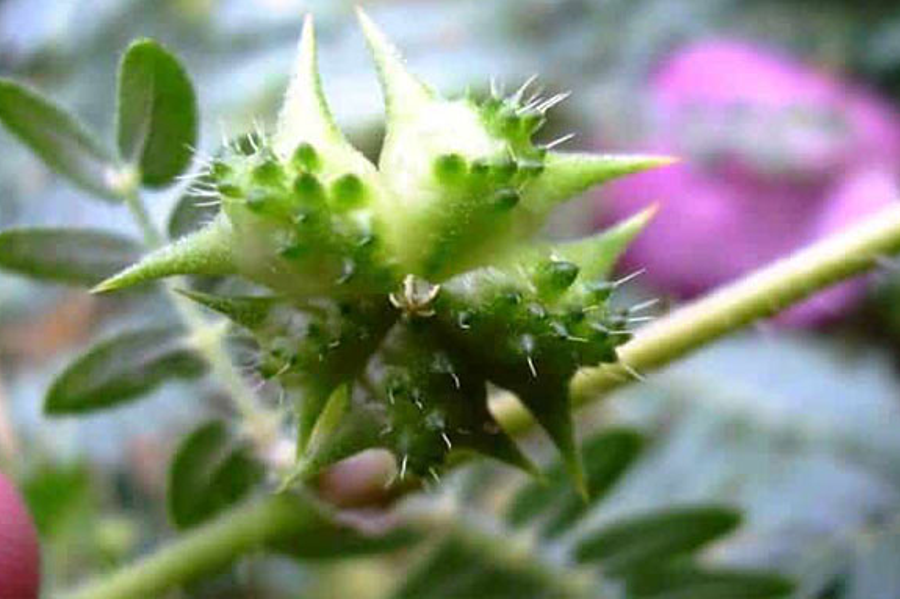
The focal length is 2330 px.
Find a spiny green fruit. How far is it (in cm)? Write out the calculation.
Location: (407, 268)
Edges: (205, 193), (614, 347)
Apparent size = sqrt((614 - 205)^2 + (347 - 193)^2) = 437 px
Actual size: about 1.0 cm
Distance = focal length * actual size / apparent size = 2330 * 1.0 / 437 = 5.3 cm
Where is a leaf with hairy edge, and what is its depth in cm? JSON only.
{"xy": [60, 254], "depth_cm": 6.7}
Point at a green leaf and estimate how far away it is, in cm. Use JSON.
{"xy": [655, 537], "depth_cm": 7.4}
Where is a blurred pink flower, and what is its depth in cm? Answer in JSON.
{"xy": [761, 166], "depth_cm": 12.0}
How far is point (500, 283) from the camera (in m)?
0.055
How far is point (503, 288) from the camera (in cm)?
5.5
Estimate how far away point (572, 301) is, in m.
0.055
